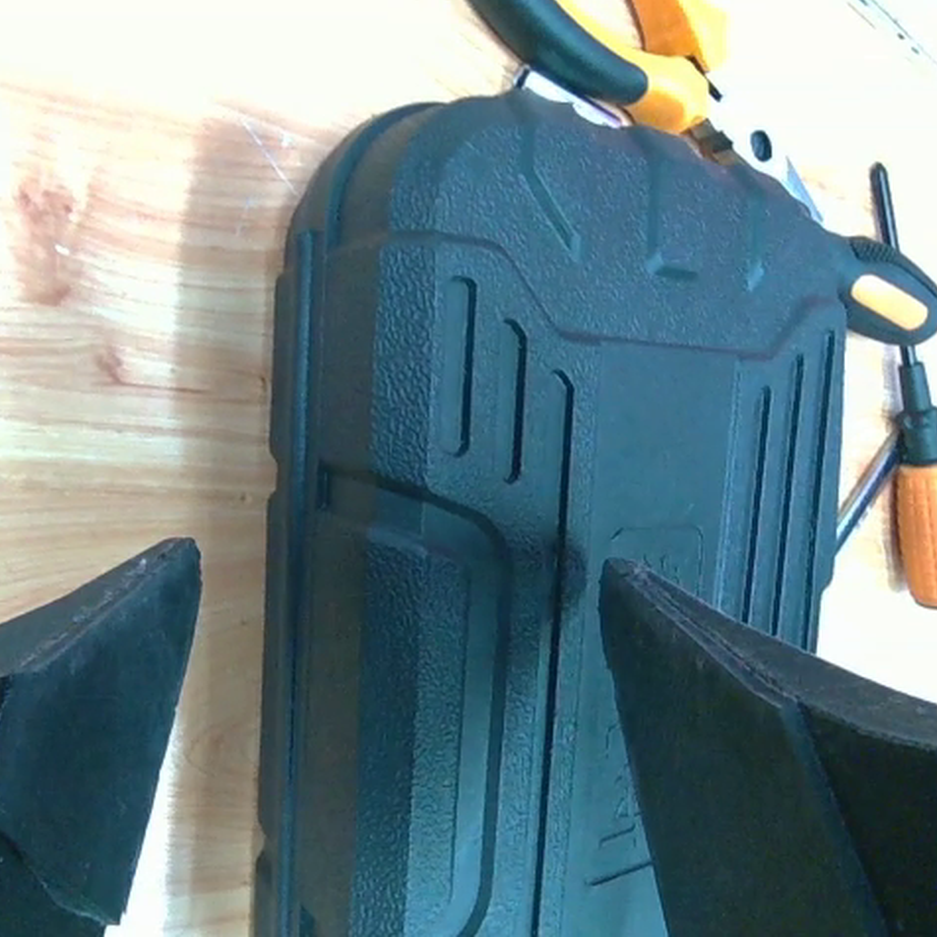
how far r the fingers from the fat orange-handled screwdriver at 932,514 275 mm from the fingertips.
